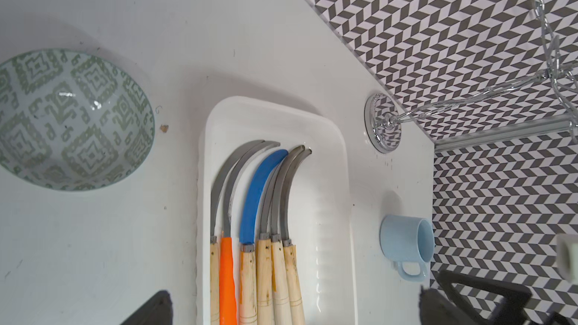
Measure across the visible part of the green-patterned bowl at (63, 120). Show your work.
Actual size ≈ 12.1 cm
Opposite edges: (50, 189), (76, 51)
Size in the image = √((76 − 50)² + (189 − 51)²) = 140 px
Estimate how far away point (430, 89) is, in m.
0.69
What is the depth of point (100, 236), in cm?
26.9
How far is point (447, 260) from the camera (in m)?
0.76
